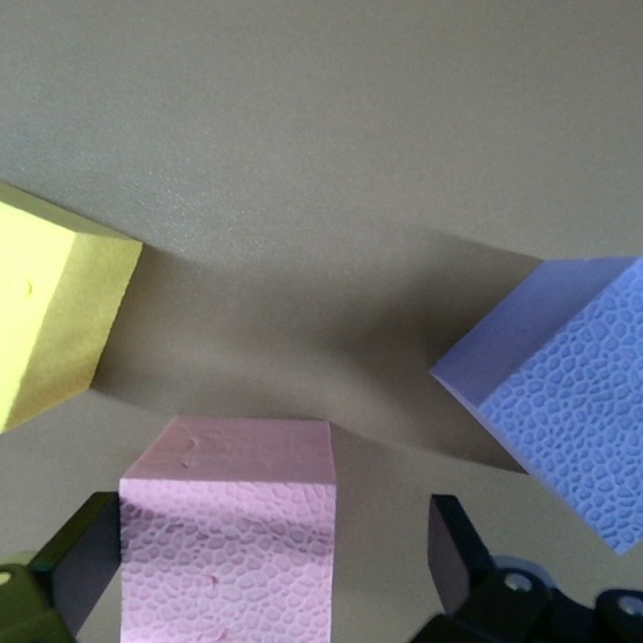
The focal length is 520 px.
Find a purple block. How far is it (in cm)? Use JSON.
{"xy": [592, 371], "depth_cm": 13.9}
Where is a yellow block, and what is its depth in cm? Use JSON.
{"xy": [0, 287], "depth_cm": 13.6}
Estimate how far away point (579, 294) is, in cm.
14.7
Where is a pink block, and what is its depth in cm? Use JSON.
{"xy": [229, 498], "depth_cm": 14.0}
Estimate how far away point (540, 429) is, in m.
0.140
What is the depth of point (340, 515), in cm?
20.5
